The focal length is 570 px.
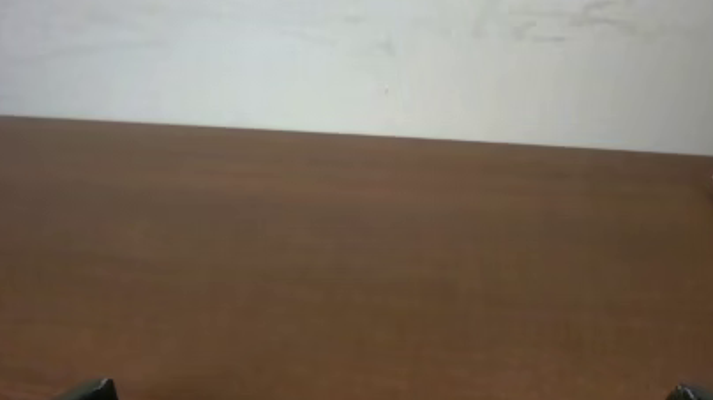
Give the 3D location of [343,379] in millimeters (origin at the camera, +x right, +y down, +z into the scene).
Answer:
(-7, 102, 327)

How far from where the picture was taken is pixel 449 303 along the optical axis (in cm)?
38.2

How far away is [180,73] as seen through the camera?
638 millimetres

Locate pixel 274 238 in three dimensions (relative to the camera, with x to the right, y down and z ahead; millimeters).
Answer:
(-64, 31, 459)

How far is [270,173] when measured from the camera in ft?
1.833

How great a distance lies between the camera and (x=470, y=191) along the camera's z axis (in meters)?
0.518

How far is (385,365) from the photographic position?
335mm

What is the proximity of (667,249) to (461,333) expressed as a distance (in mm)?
197

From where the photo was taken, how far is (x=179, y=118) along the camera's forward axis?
26.14 inches

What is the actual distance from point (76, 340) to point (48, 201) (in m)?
0.205

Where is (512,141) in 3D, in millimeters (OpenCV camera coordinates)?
(170, -63, 612)

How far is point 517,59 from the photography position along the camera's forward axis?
571mm

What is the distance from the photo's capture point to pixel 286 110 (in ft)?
2.092

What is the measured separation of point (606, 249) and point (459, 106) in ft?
0.772

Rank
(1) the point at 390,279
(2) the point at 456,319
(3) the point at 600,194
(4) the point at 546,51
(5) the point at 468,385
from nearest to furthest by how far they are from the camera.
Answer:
(5) the point at 468,385 → (2) the point at 456,319 → (1) the point at 390,279 → (3) the point at 600,194 → (4) the point at 546,51

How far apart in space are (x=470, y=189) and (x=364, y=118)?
0.537 ft

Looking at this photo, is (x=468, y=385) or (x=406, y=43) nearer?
(x=468, y=385)

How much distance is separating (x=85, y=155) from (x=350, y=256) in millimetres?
331

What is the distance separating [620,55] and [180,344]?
0.478m

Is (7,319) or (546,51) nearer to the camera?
(7,319)

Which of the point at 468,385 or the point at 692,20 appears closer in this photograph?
the point at 468,385

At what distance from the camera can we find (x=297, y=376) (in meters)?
0.331

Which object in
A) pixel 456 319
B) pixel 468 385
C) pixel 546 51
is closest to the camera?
pixel 468 385
